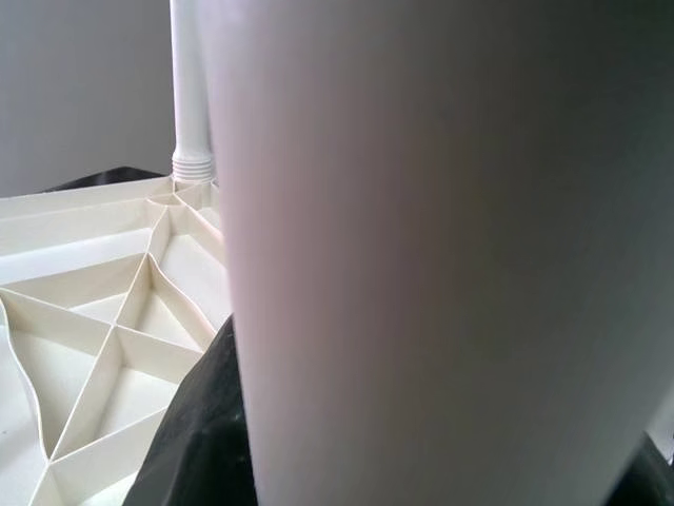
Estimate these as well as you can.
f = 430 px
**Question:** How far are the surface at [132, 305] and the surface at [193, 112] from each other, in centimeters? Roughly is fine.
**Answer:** Approximately 23cm.

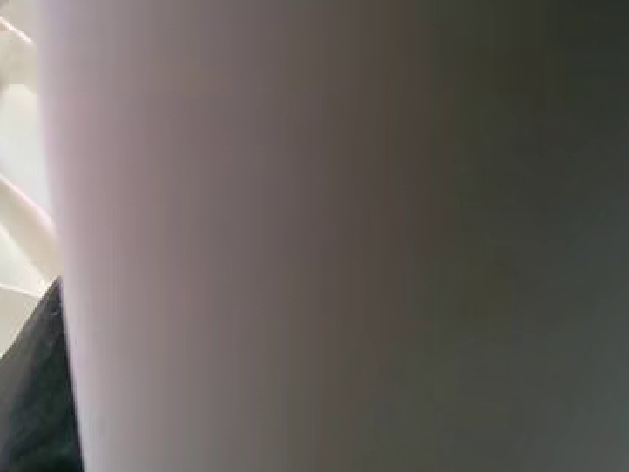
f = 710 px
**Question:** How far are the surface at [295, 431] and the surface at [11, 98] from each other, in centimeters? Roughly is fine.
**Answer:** Approximately 31cm.

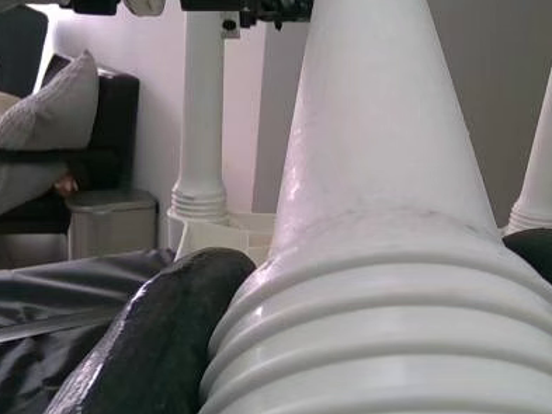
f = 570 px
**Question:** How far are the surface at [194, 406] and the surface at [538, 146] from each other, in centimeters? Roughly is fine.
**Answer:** Approximately 56cm.

